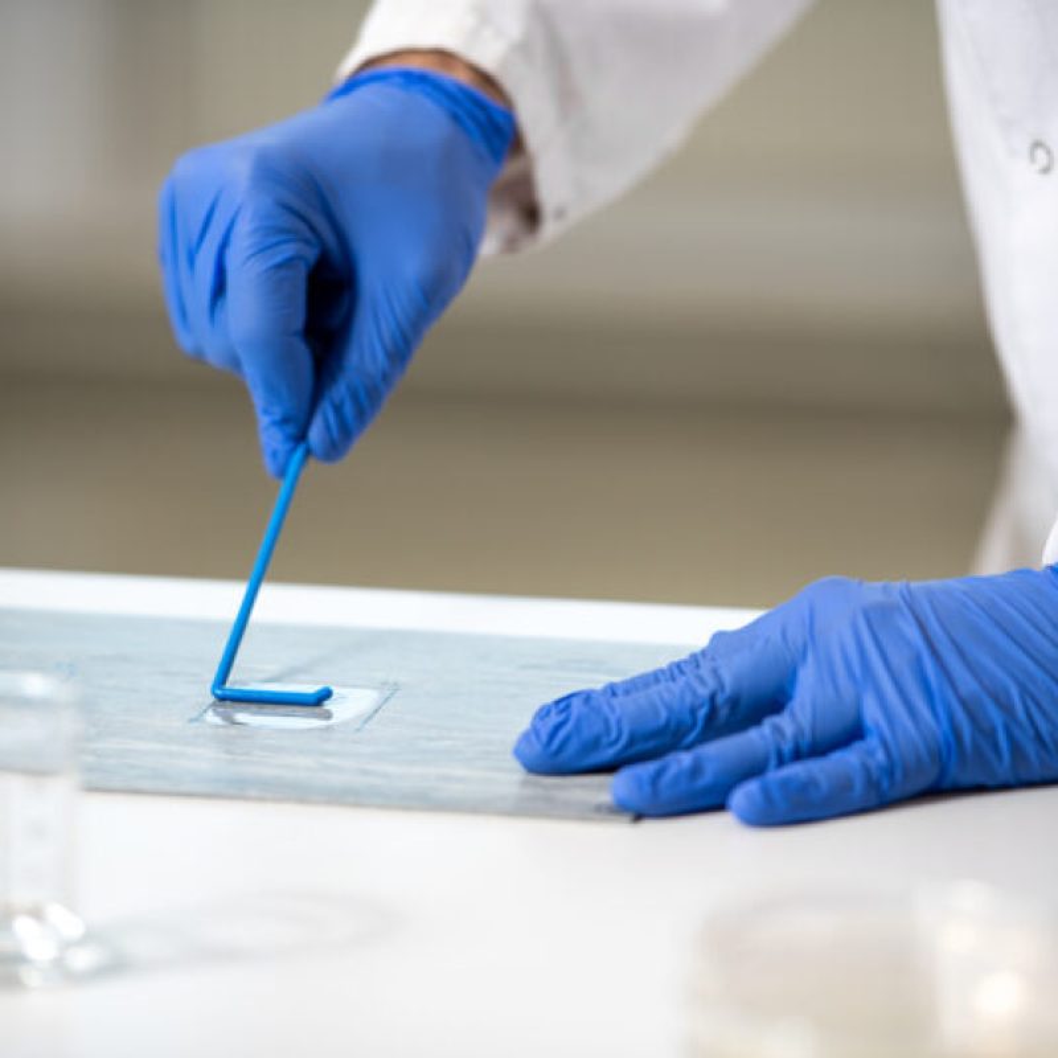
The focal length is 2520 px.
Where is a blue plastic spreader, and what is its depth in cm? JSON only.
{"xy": [247, 609], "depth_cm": 92.8}
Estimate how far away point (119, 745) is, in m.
0.838
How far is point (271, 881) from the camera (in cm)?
73.9
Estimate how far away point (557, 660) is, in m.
0.954
